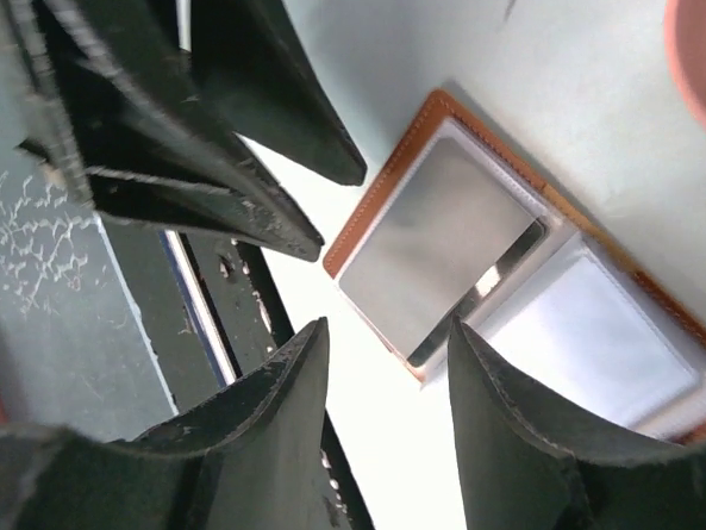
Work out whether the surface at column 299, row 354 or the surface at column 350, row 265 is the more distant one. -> surface at column 350, row 265
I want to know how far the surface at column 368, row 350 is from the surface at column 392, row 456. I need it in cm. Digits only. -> 5.7
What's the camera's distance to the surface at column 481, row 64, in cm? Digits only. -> 19.1
